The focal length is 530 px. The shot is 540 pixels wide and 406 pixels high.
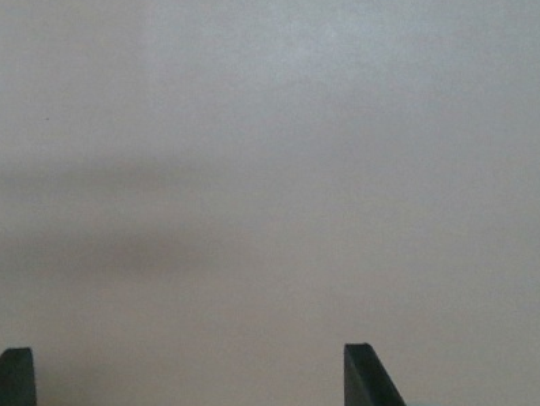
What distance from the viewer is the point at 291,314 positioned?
2.087 feet

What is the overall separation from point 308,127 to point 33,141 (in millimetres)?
308

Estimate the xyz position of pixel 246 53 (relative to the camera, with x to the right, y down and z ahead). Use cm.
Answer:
(-2.6, -16.4, 56.6)

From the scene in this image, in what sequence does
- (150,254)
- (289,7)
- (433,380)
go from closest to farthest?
(289,7)
(150,254)
(433,380)

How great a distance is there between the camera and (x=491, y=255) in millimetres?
641

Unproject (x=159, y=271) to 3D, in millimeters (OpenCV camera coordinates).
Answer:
(-129, 79, 611)

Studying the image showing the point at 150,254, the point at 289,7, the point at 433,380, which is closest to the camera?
the point at 289,7

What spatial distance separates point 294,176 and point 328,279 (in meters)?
0.129

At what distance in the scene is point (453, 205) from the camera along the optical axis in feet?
2.048

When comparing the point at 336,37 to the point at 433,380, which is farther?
the point at 433,380

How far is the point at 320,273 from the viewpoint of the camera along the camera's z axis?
0.628 m

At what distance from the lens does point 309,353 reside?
2.129 ft

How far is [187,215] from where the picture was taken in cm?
60.0

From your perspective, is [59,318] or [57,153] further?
[59,318]

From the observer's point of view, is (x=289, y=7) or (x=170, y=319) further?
(x=170, y=319)

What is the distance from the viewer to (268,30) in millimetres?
563

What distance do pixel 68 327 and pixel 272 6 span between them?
437 mm

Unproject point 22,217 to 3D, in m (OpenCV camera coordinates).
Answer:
(-0.283, 0.017, 0.583)

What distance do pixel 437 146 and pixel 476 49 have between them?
11.4 cm

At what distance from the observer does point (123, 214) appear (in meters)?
0.593

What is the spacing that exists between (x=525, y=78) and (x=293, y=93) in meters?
0.261

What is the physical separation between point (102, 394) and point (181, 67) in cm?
40.0

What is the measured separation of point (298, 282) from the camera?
2.062 ft
